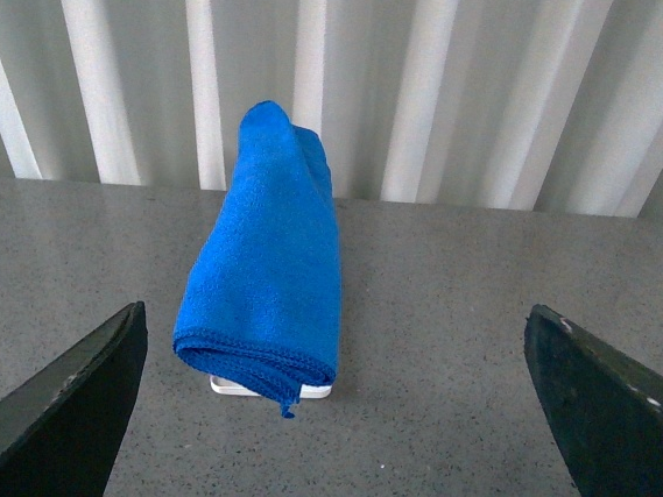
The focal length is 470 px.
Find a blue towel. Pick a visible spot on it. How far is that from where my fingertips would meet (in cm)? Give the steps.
Where the fingertips would meet: pixel (330, 322), depth ~ 10.2 cm
Blue towel: pixel (258, 321), depth ~ 29.3 cm
Ahead = object depth - fingertip depth = 29.3 - 10.2 = 19.1 cm
Right of the fingertips ~ -2.9 cm
Down from the fingertips ~ 4.0 cm
Straight-line distance = sqrt(ahead**2 + right**2 + down**2) = sqrt(19.1**2 + (-2.9)**2 + 4.0**2) = 19.7 cm
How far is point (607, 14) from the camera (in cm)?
57.6
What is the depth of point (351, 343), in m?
0.460
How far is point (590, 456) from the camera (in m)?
0.082
